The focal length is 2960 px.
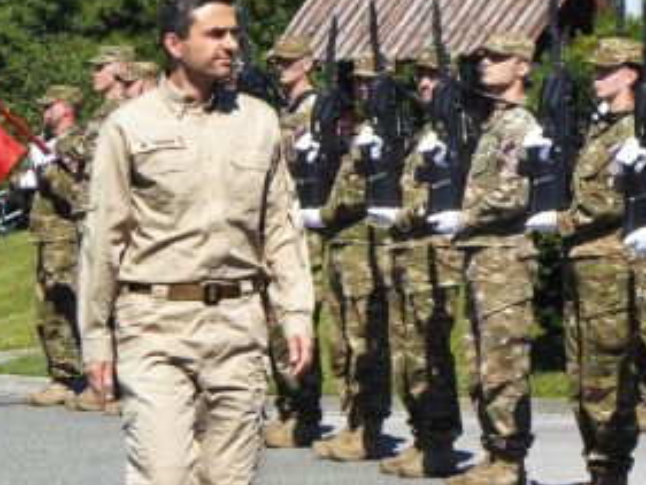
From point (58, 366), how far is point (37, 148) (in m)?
1.55

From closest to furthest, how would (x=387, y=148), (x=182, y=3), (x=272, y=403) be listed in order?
(x=182, y=3) < (x=387, y=148) < (x=272, y=403)

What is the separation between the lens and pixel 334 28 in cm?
1643

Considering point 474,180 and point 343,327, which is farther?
point 343,327

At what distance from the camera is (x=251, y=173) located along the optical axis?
8.93 metres

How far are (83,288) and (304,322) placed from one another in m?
0.67

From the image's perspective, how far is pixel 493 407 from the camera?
45.8 ft

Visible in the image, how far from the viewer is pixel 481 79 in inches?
547

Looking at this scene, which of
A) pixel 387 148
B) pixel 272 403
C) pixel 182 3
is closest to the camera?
pixel 182 3

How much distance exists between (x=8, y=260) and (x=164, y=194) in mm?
36256

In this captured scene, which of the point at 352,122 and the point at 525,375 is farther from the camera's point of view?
the point at 352,122

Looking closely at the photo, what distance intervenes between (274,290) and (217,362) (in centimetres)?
38

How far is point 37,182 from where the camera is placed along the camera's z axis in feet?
64.8

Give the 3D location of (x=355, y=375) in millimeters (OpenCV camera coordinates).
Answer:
(174, 721, 15993)

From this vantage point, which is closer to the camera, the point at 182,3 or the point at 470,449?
the point at 182,3

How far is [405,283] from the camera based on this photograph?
49.9 ft

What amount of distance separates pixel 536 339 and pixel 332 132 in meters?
6.39

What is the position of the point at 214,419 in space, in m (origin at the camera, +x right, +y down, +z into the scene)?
(-0.32, 0.53, 8.82)

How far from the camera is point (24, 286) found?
38327mm

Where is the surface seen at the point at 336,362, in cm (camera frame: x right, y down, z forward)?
(8, 67, 1663)

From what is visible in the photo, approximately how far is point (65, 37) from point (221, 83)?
162ft

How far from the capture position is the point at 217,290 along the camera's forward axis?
29.1 ft

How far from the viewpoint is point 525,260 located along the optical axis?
13792 millimetres
